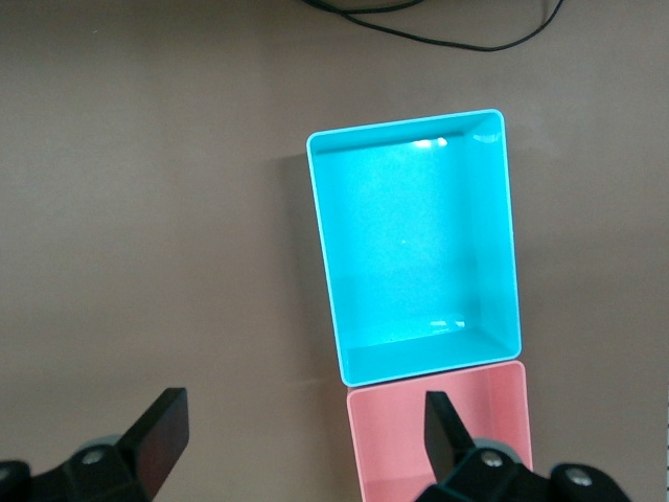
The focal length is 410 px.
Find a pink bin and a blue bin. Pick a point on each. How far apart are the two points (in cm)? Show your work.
Pink bin: at (488, 394), depth ≈ 63.6 cm
Blue bin: at (412, 196), depth ≈ 59.0 cm
Offset in the image plane ≈ 33.4 cm
Depth offset = 63.6 − 59.0 = 4.6 cm
Distance = √(offset in the image plane² + depth offset²) = √(33.4² + 4.6²) = 33.7 cm
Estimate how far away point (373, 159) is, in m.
0.578
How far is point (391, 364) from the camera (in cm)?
55.1
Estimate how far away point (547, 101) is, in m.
0.586
